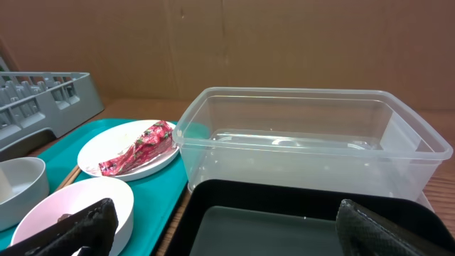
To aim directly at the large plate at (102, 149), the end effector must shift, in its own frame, down.
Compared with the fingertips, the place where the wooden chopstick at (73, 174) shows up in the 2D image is higher.
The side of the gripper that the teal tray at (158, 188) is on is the left.
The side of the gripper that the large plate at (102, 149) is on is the left.
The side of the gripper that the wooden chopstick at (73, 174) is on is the left.
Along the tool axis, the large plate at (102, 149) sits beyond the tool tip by 31.3 centimetres.
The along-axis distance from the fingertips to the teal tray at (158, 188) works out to 21.4 centimetres.
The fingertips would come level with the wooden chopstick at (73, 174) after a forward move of 24.7 centimetres.
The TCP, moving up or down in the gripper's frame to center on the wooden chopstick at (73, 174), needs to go 16.4 centimetres down.
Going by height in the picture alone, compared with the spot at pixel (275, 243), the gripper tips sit higher.
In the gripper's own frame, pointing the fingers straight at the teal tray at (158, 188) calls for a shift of 10.5 centimetres left and 16.5 centimetres down.
